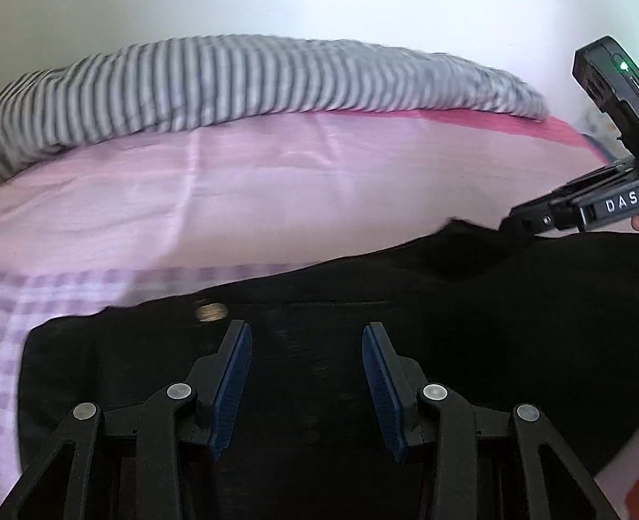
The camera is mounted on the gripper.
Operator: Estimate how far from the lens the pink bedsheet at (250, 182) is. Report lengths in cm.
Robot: ~29.5cm.
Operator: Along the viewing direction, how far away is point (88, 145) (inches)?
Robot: ~12.4in.
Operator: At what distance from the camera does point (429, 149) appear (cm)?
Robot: ~36.8cm.
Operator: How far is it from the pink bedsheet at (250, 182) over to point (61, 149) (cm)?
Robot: ~26.9cm.
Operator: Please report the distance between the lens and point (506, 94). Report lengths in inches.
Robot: ~17.8in.
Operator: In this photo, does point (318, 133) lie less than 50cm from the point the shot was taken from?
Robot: Yes.
